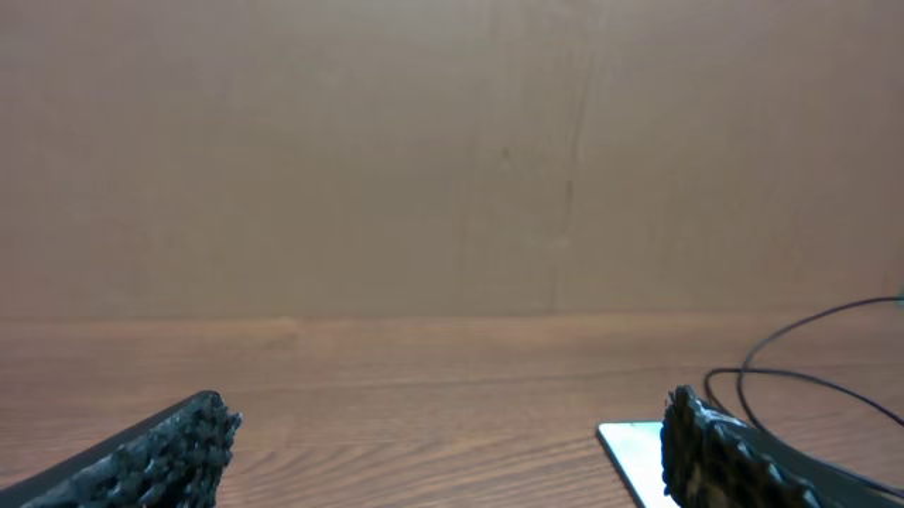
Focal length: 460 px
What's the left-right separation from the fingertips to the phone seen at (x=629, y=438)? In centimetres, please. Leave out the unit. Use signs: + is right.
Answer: 16.7
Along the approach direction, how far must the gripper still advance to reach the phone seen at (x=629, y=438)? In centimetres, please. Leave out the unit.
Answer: 24.2
